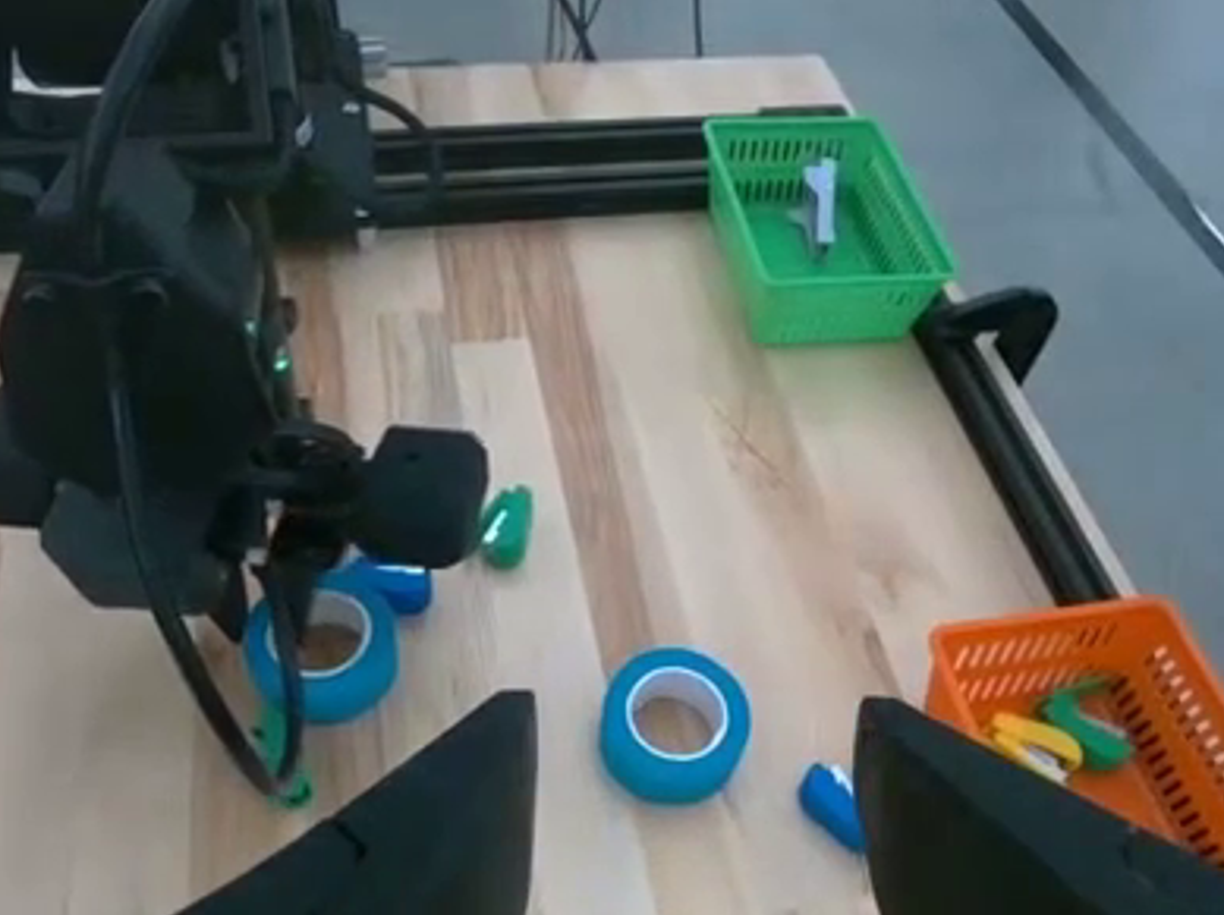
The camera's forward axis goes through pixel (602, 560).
Give the 3D coordinates of the blue tape roll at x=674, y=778 relative to the camera origin, in cm, with the axis convention x right, y down, z forward.
2.9, 8.7, 40.8
